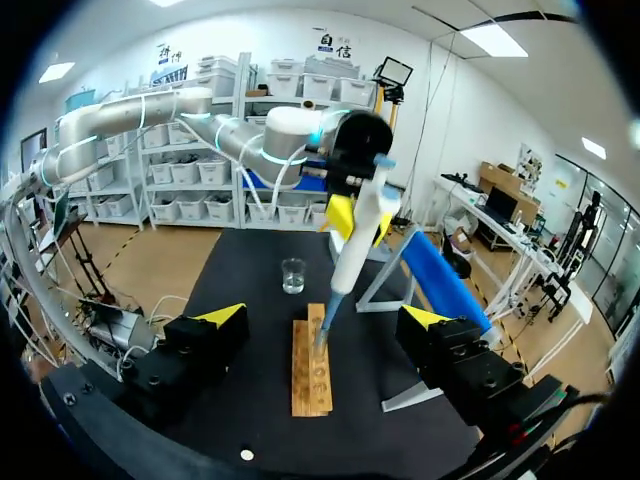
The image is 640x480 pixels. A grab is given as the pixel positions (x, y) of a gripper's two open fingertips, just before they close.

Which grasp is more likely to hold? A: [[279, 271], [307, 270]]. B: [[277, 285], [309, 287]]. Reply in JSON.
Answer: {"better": "A", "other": "slips"}

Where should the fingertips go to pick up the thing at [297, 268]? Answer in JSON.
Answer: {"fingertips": [[278, 273], [308, 274]]}

